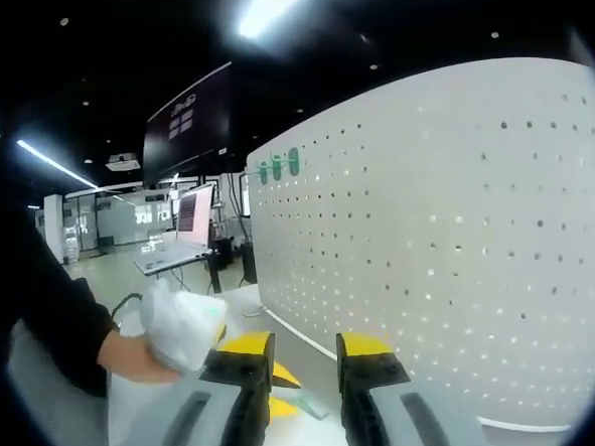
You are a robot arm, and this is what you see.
The pegboard at (x=450, y=228) sits 14.9 cm from the camera.
Pixel (x=418, y=241) sits 17.7 cm from the camera.
Pixel (x=432, y=240) sits 16.5 cm from the camera.
